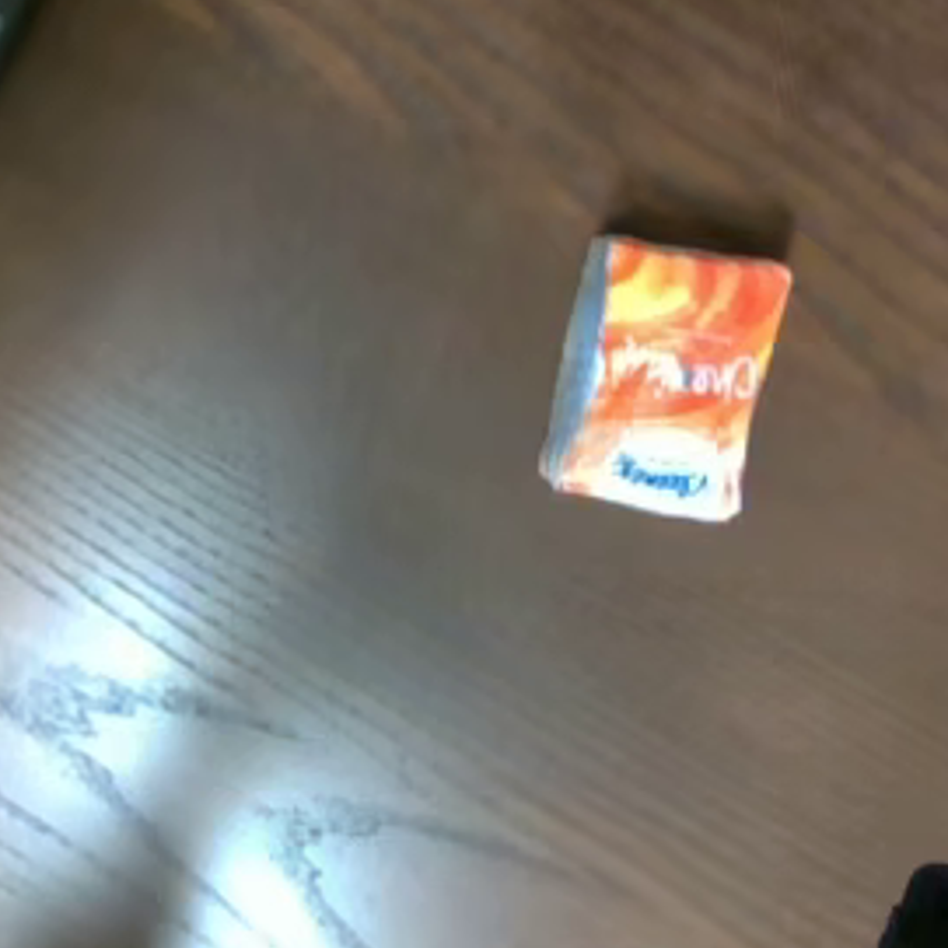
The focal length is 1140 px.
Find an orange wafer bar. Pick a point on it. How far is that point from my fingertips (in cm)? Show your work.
Where the fingertips would meet: at (322, 930), depth ≈ 9.5 cm
Orange wafer bar: at (680, 309), depth ≈ 31.6 cm
Forward = object depth − fingertip depth = 31.6 − 9.5 = 22.1 cm
Right of the fingertips ≈ 9.8 cm
Down from the fingertips ≈ -9.5 cm
Total distance = √(forward² + right² + down²) = √(22.1² + 9.8² + (-9.5)²) = 26.0 cm
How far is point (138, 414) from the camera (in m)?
0.36
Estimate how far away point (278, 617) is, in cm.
37.2
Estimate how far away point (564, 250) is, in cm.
34.0
